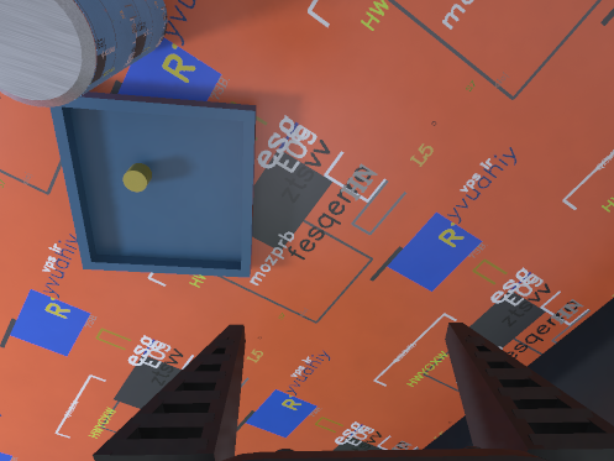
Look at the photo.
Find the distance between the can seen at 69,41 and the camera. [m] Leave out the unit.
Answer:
0.177
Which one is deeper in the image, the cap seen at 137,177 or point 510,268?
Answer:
point 510,268
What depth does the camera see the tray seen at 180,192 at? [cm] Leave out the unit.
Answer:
35.5
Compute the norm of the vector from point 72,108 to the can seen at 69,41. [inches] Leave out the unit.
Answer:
6.3
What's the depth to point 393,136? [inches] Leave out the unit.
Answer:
13.4
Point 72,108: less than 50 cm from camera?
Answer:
yes
